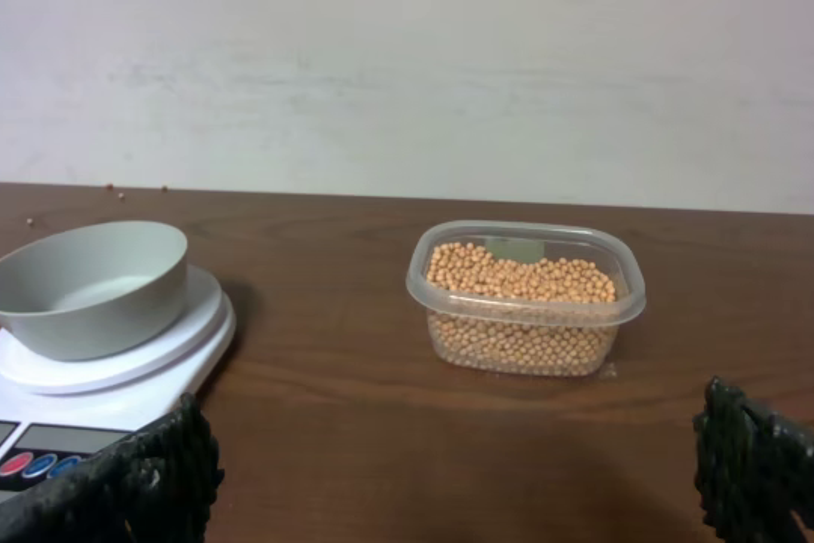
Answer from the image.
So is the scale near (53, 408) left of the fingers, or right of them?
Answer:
Left
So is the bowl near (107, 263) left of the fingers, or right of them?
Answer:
Left
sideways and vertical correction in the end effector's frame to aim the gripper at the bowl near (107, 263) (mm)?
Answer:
Left: 255 mm and down: 76 mm
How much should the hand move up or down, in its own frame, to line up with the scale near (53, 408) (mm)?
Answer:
Down: 125 mm
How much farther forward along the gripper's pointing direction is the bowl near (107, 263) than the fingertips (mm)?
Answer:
258 mm
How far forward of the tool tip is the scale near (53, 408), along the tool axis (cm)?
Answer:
15.5 cm
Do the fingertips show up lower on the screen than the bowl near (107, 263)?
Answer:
Yes
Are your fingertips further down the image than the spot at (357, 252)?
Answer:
Yes
